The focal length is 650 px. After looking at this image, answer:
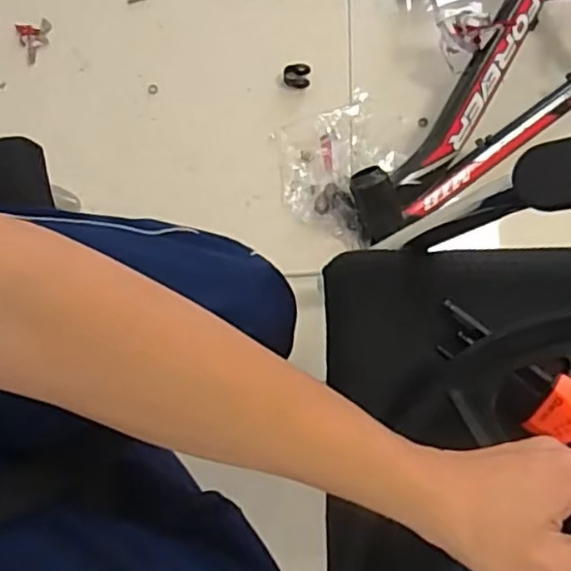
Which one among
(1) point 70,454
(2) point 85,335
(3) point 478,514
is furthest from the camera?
(1) point 70,454

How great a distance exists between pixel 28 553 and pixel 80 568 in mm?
36

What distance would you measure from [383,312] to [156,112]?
614 mm

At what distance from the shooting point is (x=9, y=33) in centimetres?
103.1

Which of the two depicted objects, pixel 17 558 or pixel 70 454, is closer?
pixel 17 558

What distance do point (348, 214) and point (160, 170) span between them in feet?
1.032

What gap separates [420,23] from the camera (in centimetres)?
113.4

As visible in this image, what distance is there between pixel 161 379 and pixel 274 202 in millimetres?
766

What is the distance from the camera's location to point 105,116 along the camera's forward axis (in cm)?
103.9

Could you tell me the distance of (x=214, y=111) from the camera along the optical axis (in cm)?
104.6

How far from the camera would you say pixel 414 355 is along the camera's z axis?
1.947ft

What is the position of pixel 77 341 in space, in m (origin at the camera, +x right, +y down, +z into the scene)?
(-0.089, 0.022, 0.278)

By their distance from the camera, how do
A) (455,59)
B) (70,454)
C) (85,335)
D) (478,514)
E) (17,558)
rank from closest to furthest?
1. (85,335)
2. (478,514)
3. (17,558)
4. (70,454)
5. (455,59)

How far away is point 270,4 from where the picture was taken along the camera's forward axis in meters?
1.090

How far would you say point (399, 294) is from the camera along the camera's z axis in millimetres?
610

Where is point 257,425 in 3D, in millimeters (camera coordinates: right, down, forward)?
(-14, 63, 312)

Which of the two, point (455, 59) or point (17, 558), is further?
point (455, 59)

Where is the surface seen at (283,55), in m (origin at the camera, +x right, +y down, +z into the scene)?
(-0.005, -0.397, 1.067)

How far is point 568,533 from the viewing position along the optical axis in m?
0.360

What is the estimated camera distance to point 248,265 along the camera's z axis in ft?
1.830

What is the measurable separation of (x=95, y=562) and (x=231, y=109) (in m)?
0.758

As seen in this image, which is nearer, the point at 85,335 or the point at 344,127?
the point at 85,335

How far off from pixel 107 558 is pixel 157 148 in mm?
714
